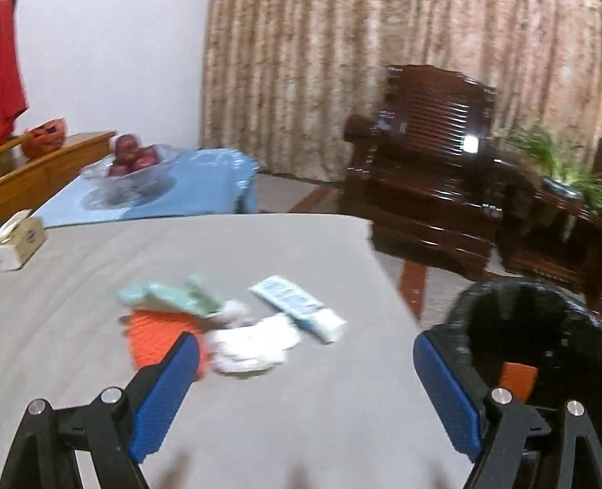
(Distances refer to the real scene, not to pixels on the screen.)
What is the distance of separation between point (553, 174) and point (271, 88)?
2.024 meters

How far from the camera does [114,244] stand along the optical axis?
1.492 feet

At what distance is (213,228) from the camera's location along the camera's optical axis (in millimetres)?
515

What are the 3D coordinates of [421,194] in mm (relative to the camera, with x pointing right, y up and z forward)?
(533, 225, 1226)

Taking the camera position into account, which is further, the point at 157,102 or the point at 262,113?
the point at 262,113

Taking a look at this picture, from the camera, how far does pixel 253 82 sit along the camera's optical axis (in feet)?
6.839

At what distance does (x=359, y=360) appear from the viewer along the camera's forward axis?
29.2 cm

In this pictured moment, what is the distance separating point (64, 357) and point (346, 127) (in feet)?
4.239

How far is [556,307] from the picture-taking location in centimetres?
33.8

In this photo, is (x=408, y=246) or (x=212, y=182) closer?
(x=212, y=182)

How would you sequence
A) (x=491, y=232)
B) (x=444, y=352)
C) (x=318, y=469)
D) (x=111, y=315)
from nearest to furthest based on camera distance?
(x=444, y=352) < (x=318, y=469) < (x=111, y=315) < (x=491, y=232)

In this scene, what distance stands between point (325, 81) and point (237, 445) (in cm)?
222.1

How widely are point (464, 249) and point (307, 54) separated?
1.725m

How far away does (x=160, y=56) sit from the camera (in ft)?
5.520

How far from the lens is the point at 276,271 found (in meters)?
0.420

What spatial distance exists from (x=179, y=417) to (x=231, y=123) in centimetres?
245.6

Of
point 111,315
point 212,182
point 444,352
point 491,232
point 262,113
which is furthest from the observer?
point 262,113

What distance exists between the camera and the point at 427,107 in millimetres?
1576

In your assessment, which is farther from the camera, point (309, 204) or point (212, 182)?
point (309, 204)

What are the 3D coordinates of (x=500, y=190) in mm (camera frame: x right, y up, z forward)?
(910, 258, 1123)

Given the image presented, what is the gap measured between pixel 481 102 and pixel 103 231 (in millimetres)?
1932

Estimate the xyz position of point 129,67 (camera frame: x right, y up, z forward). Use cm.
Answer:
(-114.6, 119.5, 147.0)

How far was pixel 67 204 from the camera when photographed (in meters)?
0.604
